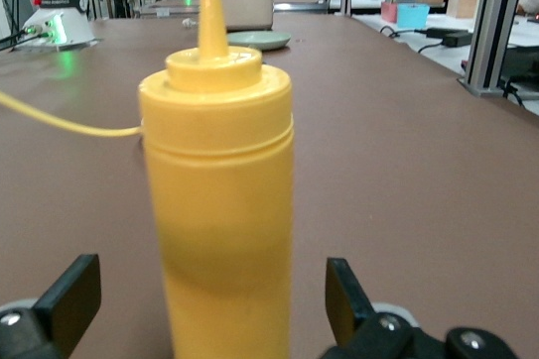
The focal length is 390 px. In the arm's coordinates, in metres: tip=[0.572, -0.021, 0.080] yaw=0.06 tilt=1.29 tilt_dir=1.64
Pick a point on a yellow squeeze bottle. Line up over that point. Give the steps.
Yellow squeeze bottle: at (215, 109)
Spot straight below the gripper: (216, 265)
Gap right in the image ≈ 0.005 m
Gap up in the image ≈ -0.010 m (measured in the arm's xy plane; from this camera angle, the point appears above the landing spot)
Image right, in the arm's axes = (cos(yaw), sin(yaw)) = (cos(0.06), sin(0.06)) = (0.998, 0.060)
Image up, in the arm's axes = (-sin(yaw), cos(yaw)) = (-0.060, 0.998)
Move = gap right × image right + gap up × image up = 0.005 × (0.998, 0.060) + (-0.010) × (-0.060, 0.998) = (0.006, -0.010) m
New position = tip + move = (0.572, -0.021) + (0.006, -0.010) = (0.578, -0.031) m
Distance to move = √(0.006² + (-0.010)²) = 0.012 m
Lined up already (within 0.02 m)? 0.012 < 0.02, so yes
